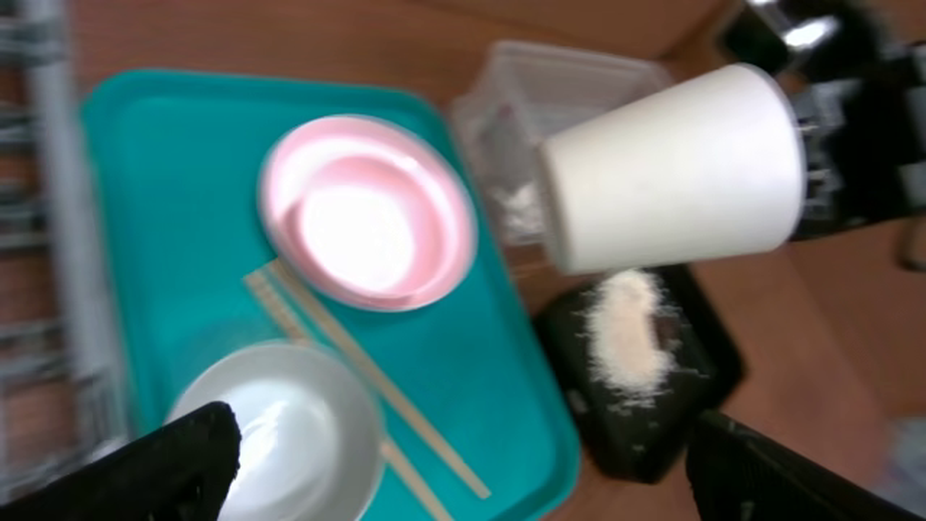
Question: Which is closer to the gripper's fingertips, the dish rack at pixel (55,348) or the bowl at pixel (368,216)?
Answer: the dish rack

Question: The gripper stays where it is. In which sideways direction in the picture should the teal tray at pixel (184,128) be moved to line up with it?
Answer: right

